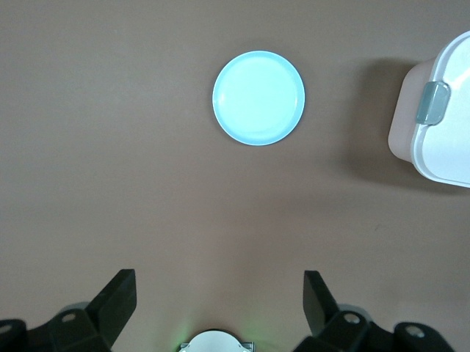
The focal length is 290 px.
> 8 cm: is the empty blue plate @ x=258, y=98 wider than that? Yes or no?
yes
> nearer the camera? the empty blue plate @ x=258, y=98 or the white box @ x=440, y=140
white box
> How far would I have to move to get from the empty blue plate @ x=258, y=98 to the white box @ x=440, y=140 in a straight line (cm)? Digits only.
32.9
